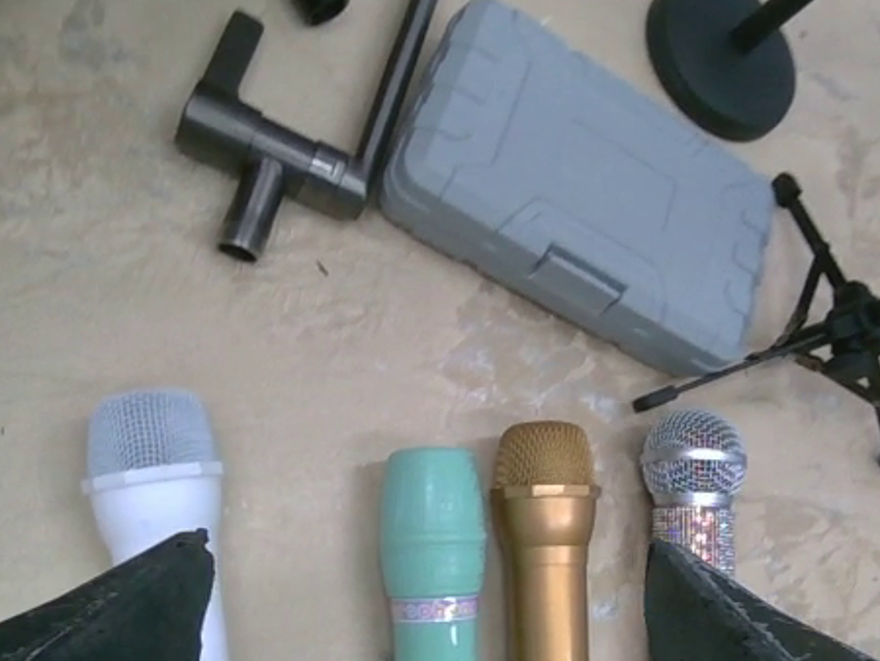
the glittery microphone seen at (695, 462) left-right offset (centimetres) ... right 11.4
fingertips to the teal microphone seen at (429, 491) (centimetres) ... 19.0
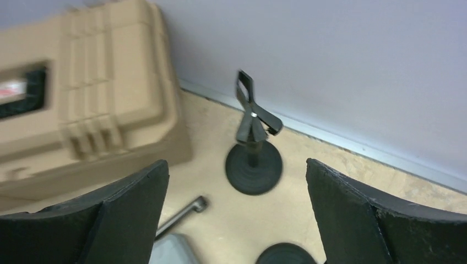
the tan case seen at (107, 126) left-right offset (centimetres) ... left 14.5
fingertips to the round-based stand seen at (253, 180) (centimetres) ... 28.8
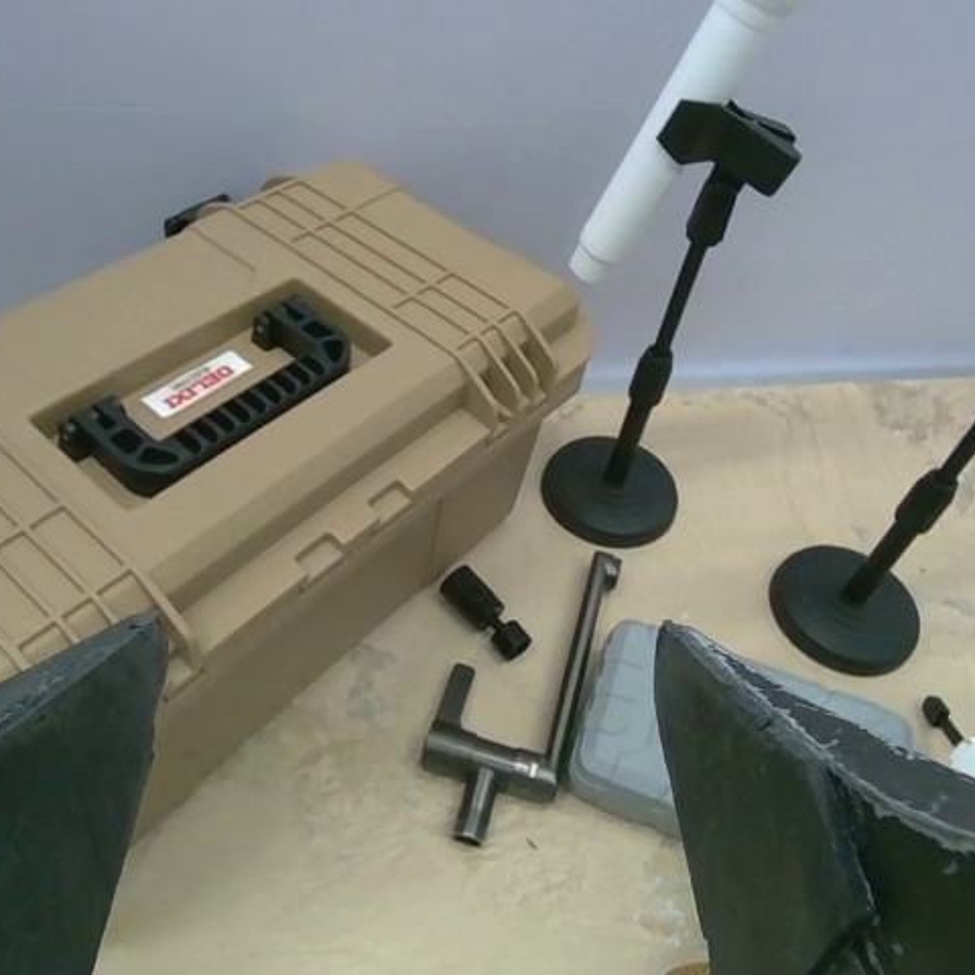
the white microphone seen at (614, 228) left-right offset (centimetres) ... right 10.2
